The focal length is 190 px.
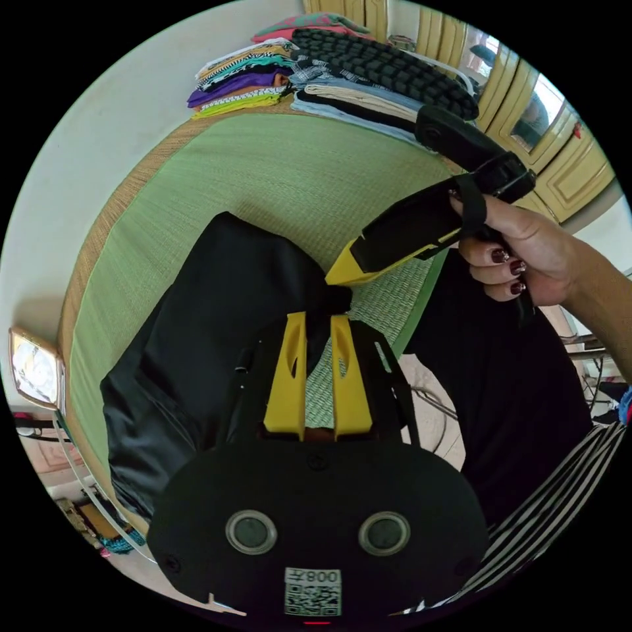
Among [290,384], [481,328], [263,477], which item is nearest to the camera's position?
[263,477]

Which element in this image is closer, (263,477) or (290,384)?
(263,477)

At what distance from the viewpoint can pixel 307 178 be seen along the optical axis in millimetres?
256

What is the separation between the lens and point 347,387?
7.7 centimetres

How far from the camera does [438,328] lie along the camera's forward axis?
0.199 meters

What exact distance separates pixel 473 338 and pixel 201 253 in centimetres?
35.8

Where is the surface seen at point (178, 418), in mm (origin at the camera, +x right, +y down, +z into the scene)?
(-194, 130, 190)

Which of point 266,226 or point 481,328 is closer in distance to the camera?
point 481,328

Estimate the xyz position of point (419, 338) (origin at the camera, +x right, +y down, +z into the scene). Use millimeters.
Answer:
(120, 18, 207)

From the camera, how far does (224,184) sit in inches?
10.43

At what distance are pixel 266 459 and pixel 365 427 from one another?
0.037m

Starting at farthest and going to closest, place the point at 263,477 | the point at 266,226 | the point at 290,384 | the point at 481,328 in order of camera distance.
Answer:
the point at 266,226 → the point at 481,328 → the point at 290,384 → the point at 263,477

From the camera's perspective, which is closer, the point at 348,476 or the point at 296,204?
the point at 348,476

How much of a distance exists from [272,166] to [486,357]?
17.63 inches

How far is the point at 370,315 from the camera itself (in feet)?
0.654

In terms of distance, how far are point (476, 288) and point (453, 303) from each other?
0.037 metres

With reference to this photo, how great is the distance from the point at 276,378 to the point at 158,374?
242mm

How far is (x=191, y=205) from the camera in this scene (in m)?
0.262

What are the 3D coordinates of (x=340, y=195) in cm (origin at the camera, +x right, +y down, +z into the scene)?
(3.0, -19.7, 24.8)

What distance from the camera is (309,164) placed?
0.263 meters

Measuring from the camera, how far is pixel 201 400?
0.627 feet

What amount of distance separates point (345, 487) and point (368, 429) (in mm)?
25

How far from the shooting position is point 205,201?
0.856 feet
